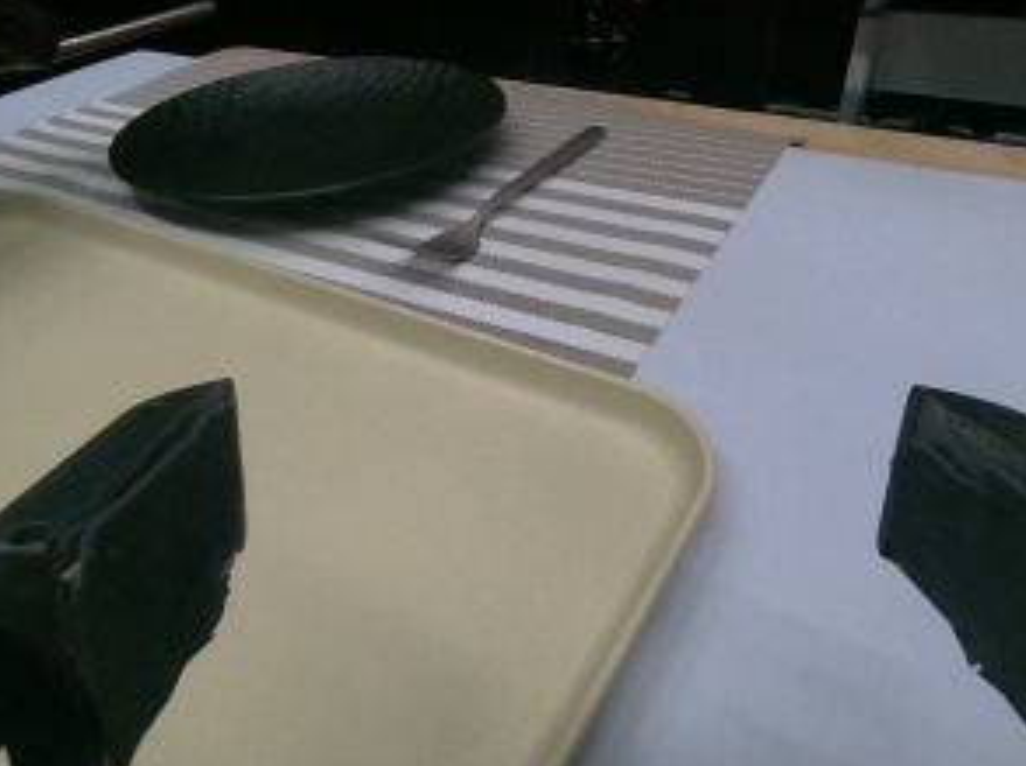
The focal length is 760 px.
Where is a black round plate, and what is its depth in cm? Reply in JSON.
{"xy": [309, 127], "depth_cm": 43.3}
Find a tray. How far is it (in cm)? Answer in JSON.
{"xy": [477, 480], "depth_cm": 21.6}
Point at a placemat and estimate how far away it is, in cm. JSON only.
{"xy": [576, 281], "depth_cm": 30.1}
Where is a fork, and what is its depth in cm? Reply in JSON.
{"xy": [453, 246], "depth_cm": 32.6}
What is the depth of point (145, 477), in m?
0.07
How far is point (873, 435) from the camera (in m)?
0.22
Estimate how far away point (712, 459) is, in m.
0.20
